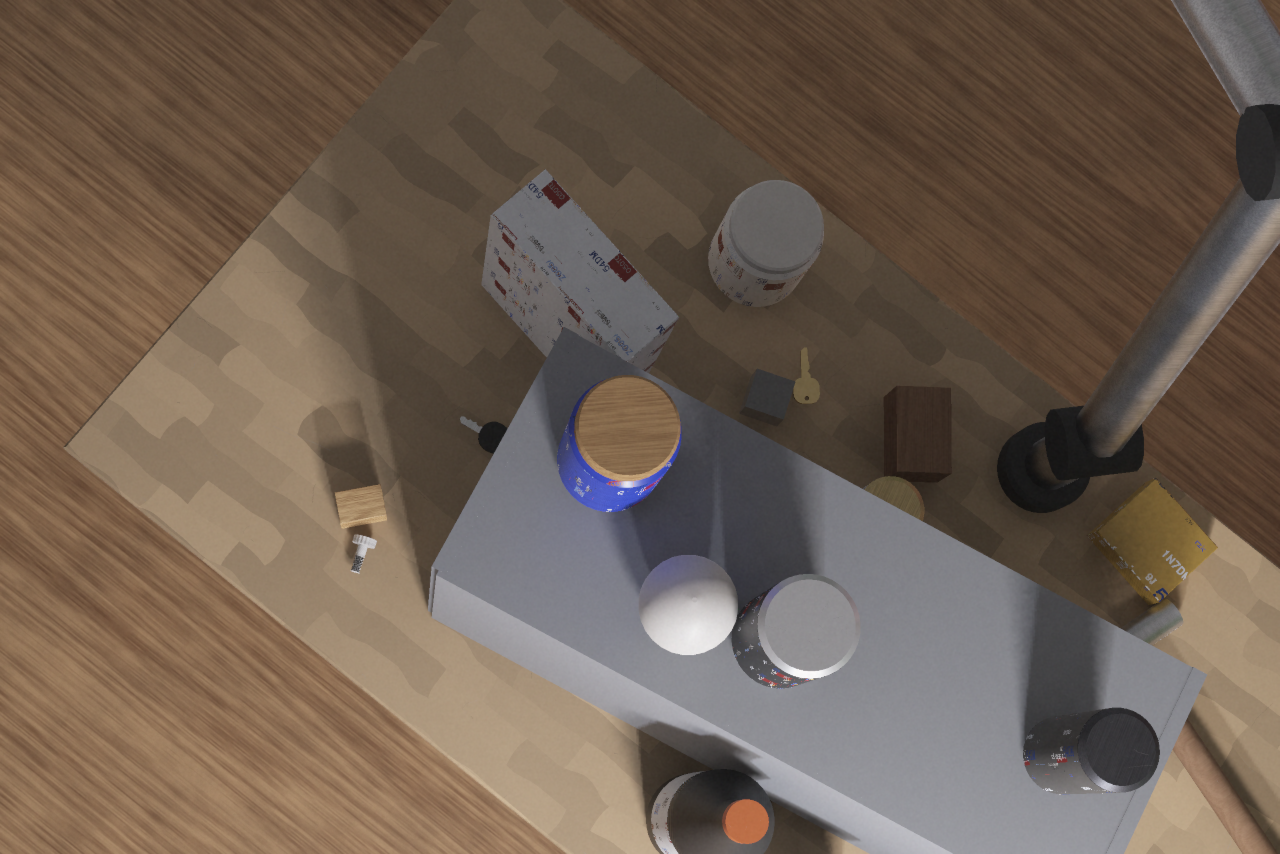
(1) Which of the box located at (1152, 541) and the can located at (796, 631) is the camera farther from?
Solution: The more distant is the box.
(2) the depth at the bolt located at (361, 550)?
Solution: The depth is 1.80 meters.
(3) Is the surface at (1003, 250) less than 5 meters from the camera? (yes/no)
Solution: yes
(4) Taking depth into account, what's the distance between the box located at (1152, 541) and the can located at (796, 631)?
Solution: 0.58 meters
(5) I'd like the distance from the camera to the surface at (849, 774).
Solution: 1.49 meters, roughly.
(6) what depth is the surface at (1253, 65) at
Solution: Its depth is about 1.29 meters.
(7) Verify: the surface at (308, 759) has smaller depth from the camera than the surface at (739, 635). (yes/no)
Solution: no
